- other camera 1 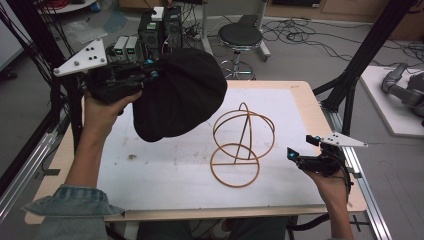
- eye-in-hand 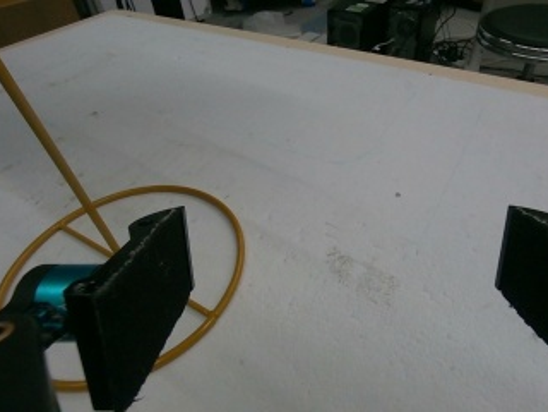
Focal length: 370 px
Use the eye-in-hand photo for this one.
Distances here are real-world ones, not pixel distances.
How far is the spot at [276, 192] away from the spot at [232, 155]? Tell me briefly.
0.069 m or so.
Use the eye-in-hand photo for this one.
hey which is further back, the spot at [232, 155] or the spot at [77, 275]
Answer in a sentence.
The spot at [232, 155], it's more distant.
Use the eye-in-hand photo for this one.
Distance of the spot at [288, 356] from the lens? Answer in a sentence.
It's 0.202 m away.
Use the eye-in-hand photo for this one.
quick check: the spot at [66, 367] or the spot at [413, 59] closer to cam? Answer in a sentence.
The spot at [66, 367] sits closer.
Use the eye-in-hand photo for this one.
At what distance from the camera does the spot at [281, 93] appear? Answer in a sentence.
That's 0.416 m.
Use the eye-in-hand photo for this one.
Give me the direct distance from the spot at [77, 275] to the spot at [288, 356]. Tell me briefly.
Straight line: 0.154 m.
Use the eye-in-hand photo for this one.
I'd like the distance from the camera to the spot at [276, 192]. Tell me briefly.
Close to 0.297 m.
